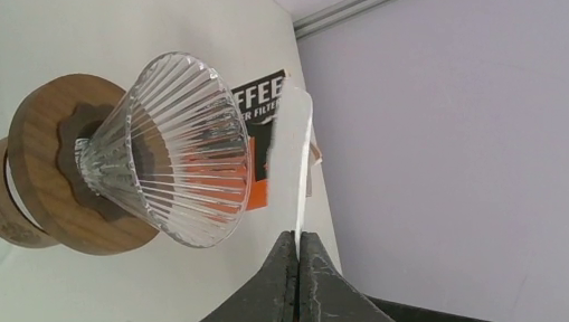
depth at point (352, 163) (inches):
37.3
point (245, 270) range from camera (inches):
23.7
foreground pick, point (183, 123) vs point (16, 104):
point (183, 123)
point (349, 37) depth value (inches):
38.9
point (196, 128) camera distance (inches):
11.0
